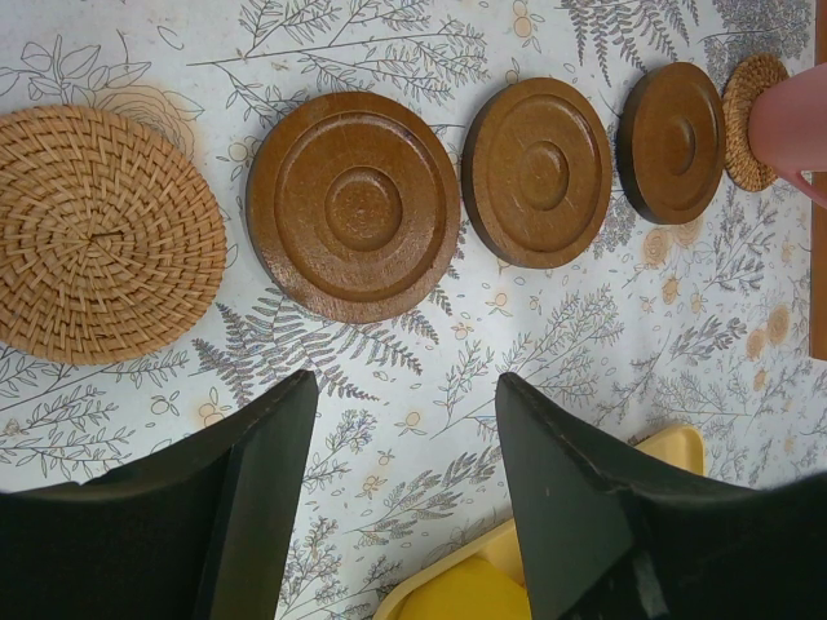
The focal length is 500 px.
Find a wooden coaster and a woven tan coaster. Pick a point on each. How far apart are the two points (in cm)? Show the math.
Wooden coaster: at (354, 194), depth ≈ 24.3 cm
Woven tan coaster: at (113, 246), depth ≈ 19.6 cm
Offset in the image plane ≈ 9.5 cm
Depth offset = 24.3 − 19.6 = 4.7 cm
Distance = √(offset in the image plane² + depth offset²) = √(9.5² + 4.7²) = 10.6 cm
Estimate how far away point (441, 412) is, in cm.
29.2
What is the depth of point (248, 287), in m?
0.229
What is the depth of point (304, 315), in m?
0.244
